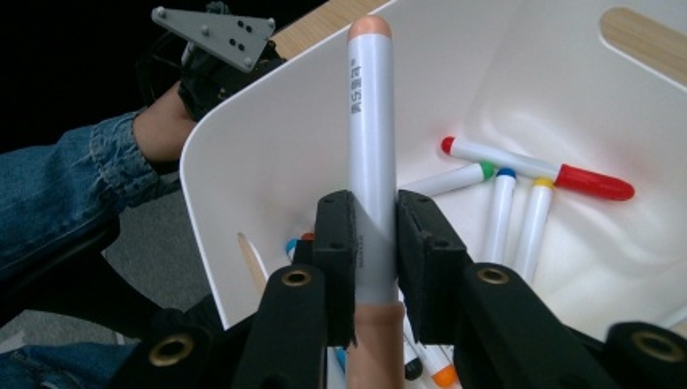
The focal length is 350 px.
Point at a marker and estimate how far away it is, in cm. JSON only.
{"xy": [574, 179], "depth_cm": 24.8}
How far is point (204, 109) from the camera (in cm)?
29.4
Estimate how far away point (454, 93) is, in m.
0.268
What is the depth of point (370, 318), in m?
0.088
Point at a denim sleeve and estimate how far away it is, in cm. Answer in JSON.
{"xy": [72, 182], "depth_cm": 32.3}
